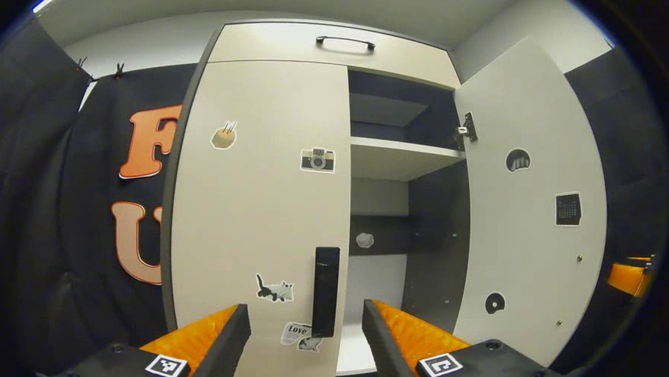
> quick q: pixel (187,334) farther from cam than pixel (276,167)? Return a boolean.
False
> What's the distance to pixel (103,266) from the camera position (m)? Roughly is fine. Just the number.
0.54
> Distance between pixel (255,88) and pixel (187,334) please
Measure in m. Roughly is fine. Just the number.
0.38
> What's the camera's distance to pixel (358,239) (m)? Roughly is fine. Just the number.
0.59
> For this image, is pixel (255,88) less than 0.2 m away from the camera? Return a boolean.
False
